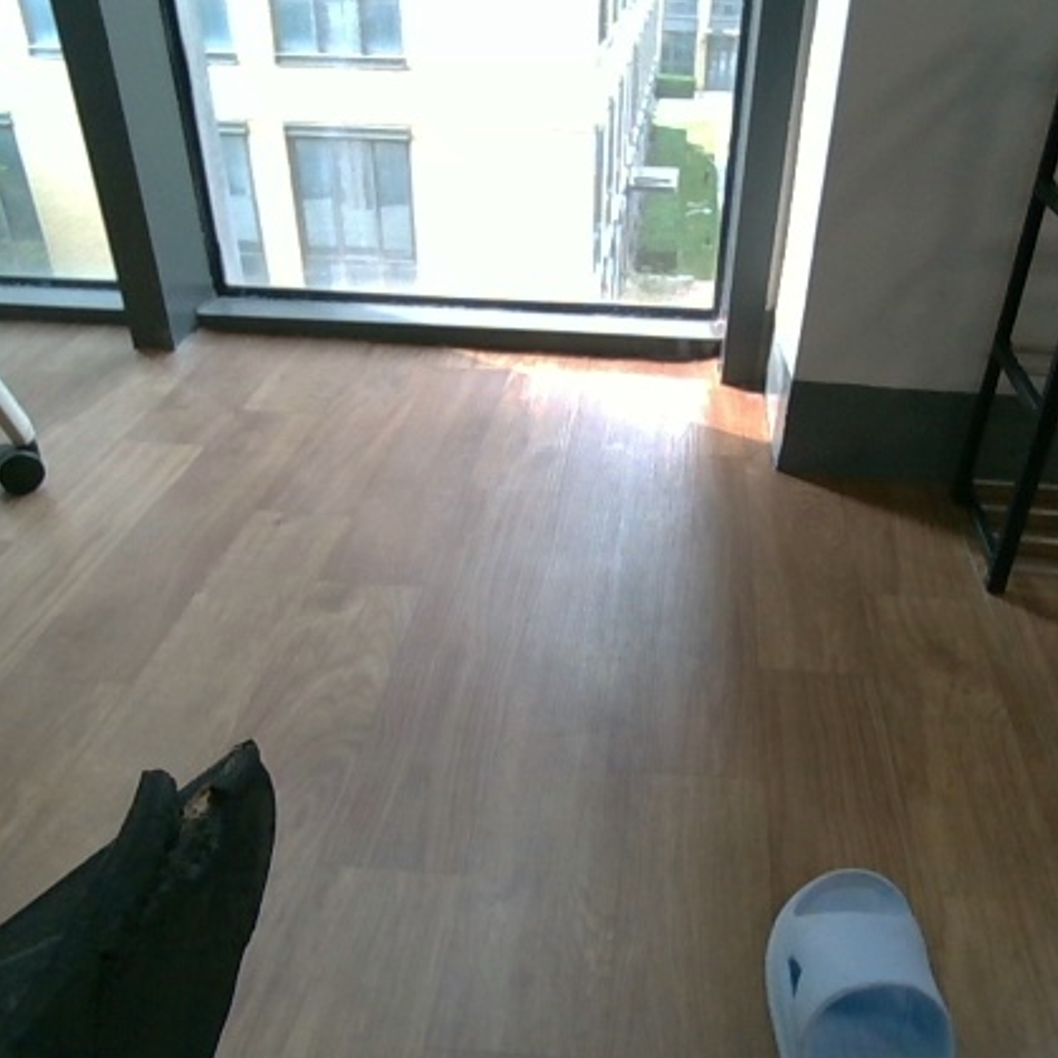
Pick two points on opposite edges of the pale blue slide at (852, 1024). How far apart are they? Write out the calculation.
Actual size ≈ 9.2 cm
Opposite edges: (779, 1039), (942, 1006)
Apparent size = sqrt((942 - 779)^2 + (1039 - 1006)^2) = 166 px
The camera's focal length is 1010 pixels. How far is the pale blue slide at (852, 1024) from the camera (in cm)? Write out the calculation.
Distance from the camera = focal length * actual size / apparent size = 1010 * 9.2 / 166 = 56.0 cm
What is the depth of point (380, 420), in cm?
128.1
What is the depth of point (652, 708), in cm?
83.4
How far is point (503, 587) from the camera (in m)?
0.98
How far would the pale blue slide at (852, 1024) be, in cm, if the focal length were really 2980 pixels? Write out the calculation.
Distance from the camera = focal length * actual size / apparent size = 2980 * 9.2 / 166 = 165.2 cm
